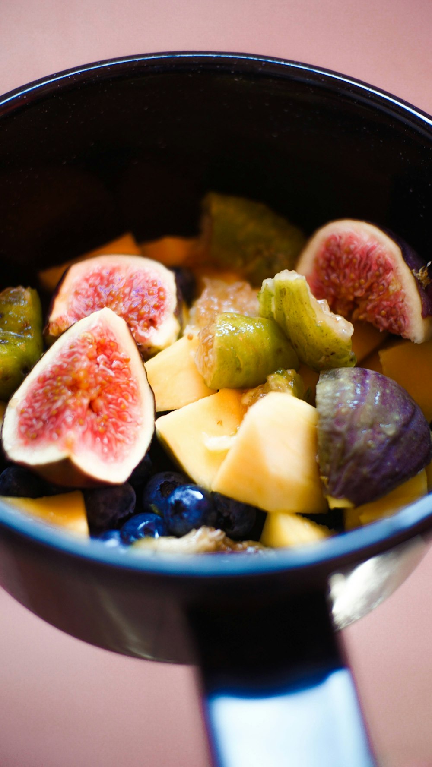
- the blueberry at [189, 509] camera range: 21.9 cm
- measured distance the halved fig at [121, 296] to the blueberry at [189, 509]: 8.6 cm
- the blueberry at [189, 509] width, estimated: 1.3 cm
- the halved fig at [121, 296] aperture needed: 3.9 cm
